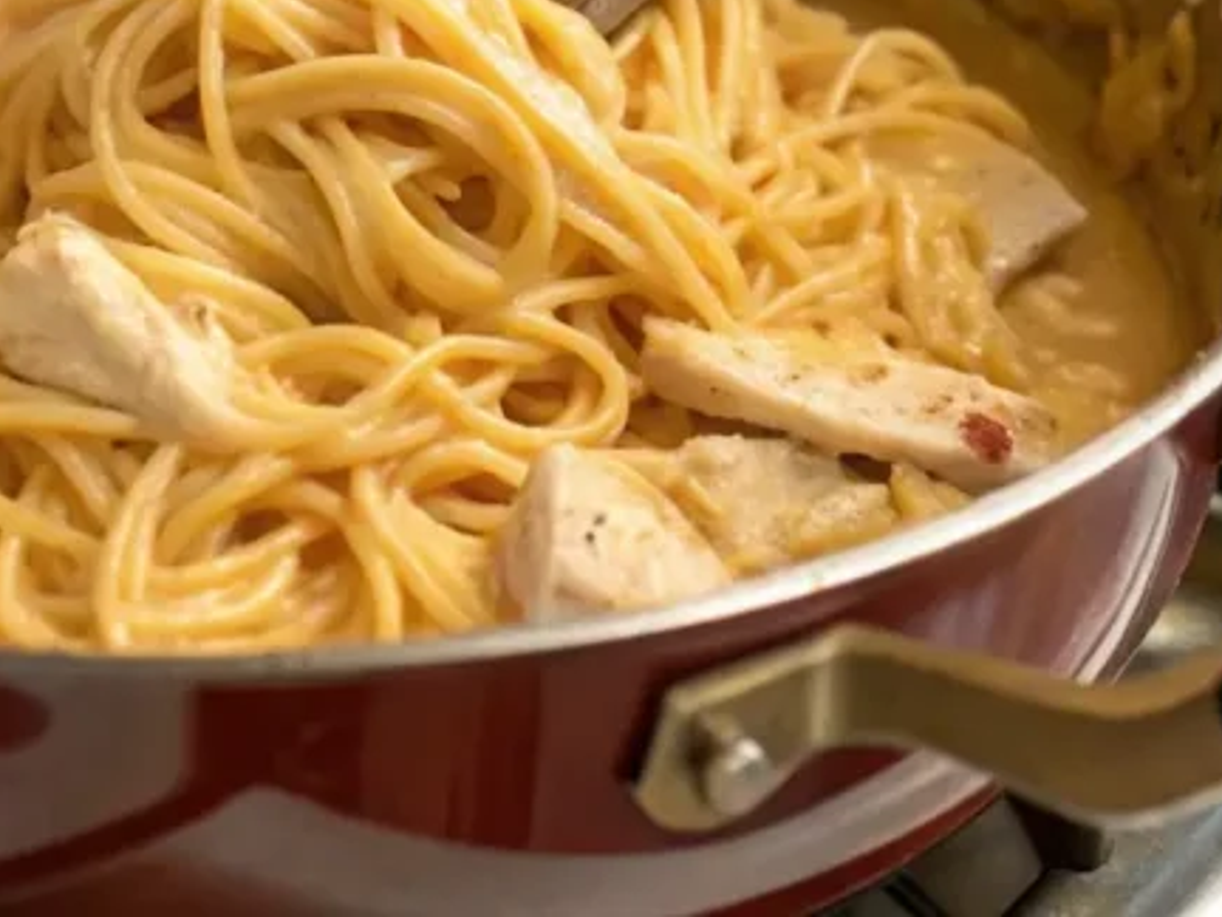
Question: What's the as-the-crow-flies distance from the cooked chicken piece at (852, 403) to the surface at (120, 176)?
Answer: My estimate is 10.5 centimeters.

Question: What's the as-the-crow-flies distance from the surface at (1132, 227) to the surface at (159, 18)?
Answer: My estimate is 15.0 centimeters.

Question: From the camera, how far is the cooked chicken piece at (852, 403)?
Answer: 51.8 centimeters from the camera.

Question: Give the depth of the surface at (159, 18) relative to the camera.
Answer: 56.5 centimeters, roughly.

